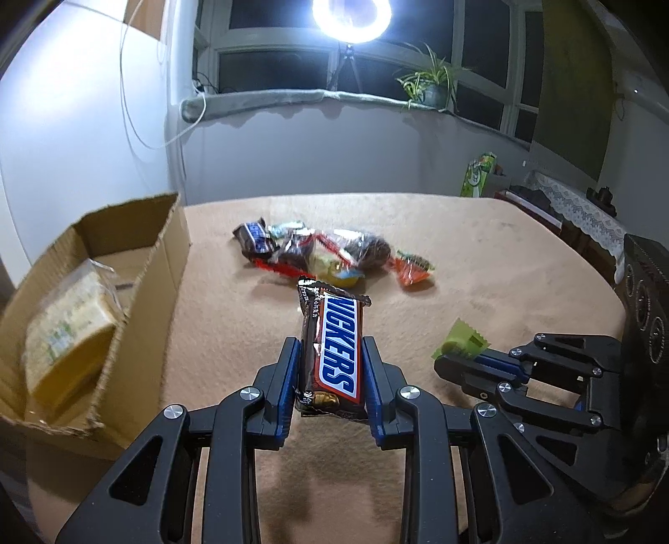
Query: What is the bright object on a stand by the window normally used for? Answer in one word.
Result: Lighting
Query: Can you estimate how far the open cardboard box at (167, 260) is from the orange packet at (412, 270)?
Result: 21.5 centimetres
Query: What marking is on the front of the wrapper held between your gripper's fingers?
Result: White lettering on a blue panel
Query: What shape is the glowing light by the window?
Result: It is shaped like a ring.
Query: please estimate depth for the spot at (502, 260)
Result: 29.2 centimetres
